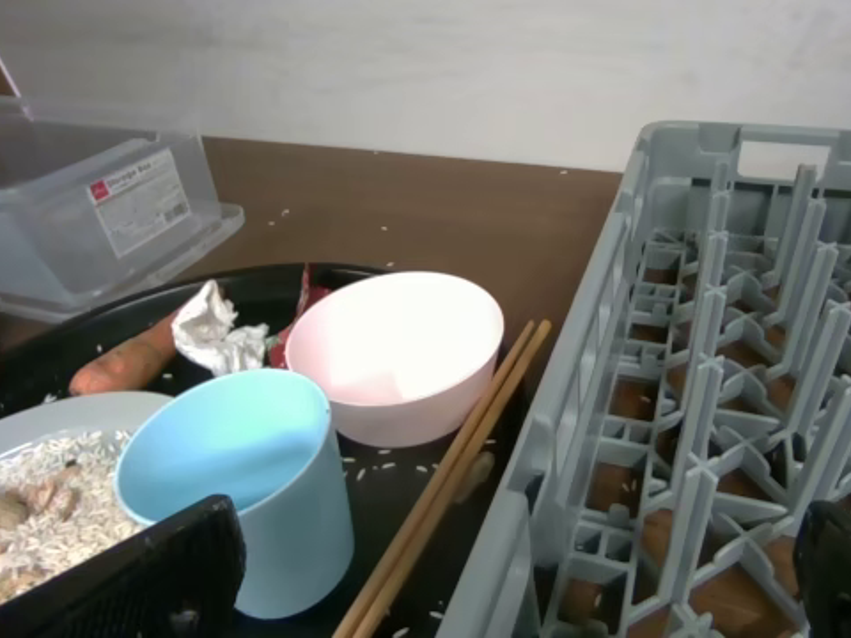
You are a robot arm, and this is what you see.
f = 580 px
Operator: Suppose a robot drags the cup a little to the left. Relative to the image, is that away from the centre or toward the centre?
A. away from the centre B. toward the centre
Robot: A.
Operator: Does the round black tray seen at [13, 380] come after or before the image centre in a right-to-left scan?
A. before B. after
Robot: B.
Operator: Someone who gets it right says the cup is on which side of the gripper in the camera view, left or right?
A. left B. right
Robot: A.
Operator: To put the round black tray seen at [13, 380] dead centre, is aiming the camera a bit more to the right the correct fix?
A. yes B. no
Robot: B.
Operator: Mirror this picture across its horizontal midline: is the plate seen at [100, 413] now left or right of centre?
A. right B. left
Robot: B.
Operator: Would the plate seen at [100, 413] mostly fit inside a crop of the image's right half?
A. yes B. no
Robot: B.
